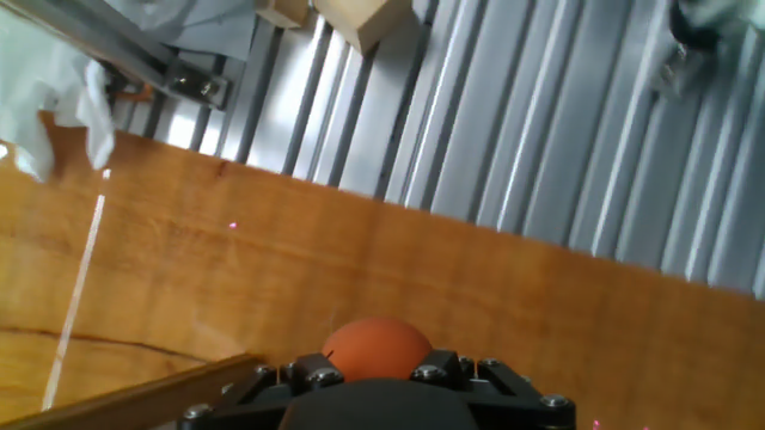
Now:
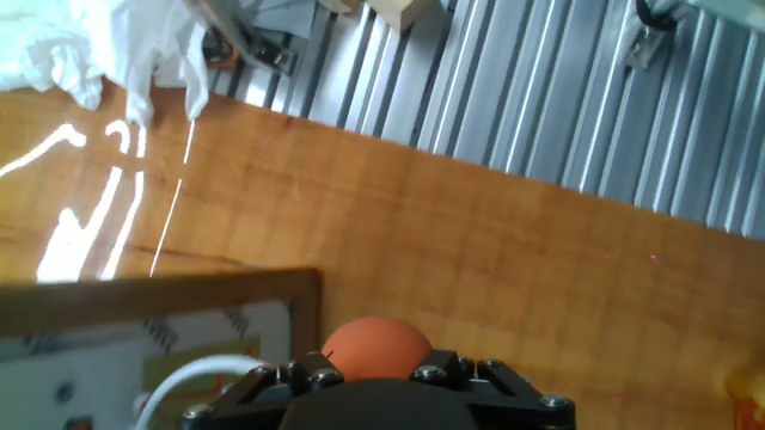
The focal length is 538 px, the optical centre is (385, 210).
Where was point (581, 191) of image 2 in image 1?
[594, 253]
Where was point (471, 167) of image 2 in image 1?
[453, 224]
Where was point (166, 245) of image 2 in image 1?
[74, 327]
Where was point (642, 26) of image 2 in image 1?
[676, 44]
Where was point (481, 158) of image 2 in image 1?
[465, 213]
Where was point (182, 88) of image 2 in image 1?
[84, 130]
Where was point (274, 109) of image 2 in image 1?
[203, 151]
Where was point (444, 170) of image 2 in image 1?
[418, 227]
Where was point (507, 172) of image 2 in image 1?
[499, 230]
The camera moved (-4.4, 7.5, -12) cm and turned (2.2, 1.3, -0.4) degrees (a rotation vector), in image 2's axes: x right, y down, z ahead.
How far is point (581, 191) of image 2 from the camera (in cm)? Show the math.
Match in image 1: (594, 253)
Lens distortion: small
With the camera's turn undone = (594, 253) rotated by (-2.2, -1.3, 0.4) degrees = (580, 275)
Parallax in y = 275 - 191 = 84 px
Pixels from centre = 275 - 210 = 65 px
Depth = (focal length × move down - pixels from centre × move ahead) / parallax = (538 × 7.5 - 65 × (-12)) / 84 = (4035 - (-780)) / 84 = 4815 / 84 = 57.3 cm
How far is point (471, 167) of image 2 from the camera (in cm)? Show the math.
Match in image 1: (453, 224)
Lens distortion: small
With the camera's turn undone = (453, 224) rotated by (-2.2, -1.3, 0.4) degrees = (441, 245)
Parallax in y = 245 - 167 = 78 px
Pixels from centre = 245 - 210 = 35 px
Depth = (focal length × move down - pixels from centre × move ahead) / parallax = (538 × 7.5 - 35 × (-12)) / 78 = (4035 - (-420)) / 78 = 4455 / 78 = 57.1 cm
